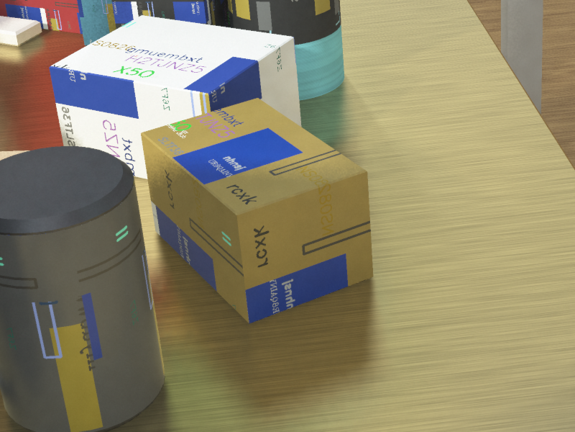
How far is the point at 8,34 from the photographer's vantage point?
3.223 feet

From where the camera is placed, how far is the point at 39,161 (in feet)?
1.779

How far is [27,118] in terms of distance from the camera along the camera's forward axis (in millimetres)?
860

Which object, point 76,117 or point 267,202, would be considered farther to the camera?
point 76,117

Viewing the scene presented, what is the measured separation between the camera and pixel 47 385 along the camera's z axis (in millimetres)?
532

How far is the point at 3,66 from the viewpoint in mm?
950

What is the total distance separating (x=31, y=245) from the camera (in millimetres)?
498

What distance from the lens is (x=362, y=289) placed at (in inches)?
25.03

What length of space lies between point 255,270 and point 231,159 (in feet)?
0.213

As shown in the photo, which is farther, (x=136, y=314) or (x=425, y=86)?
(x=425, y=86)

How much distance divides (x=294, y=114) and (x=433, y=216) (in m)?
0.139

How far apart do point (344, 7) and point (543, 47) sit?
192.6 cm

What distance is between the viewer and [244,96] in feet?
2.423

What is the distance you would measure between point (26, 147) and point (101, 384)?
320 millimetres

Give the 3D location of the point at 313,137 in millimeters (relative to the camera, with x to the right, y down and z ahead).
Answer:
(14, -41, 652)

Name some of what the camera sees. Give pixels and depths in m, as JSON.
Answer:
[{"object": "box", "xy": [259, 207], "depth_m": 0.591}]

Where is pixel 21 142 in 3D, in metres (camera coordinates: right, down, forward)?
(-0.175, -0.048, 0.826)

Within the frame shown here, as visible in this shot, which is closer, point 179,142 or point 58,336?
point 58,336
